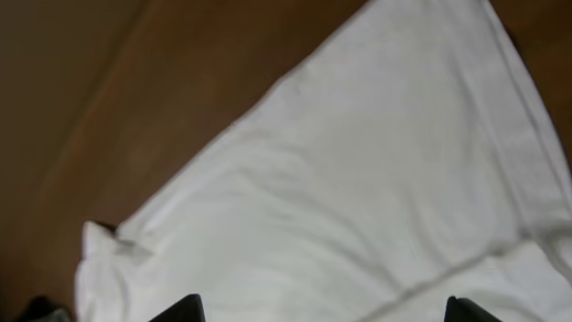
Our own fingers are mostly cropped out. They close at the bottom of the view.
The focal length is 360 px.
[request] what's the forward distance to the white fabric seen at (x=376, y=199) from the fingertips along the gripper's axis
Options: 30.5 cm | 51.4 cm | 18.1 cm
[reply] 18.1 cm
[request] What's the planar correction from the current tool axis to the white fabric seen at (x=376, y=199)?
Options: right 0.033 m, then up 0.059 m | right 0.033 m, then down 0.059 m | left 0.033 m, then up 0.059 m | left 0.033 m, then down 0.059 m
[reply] right 0.033 m, then down 0.059 m
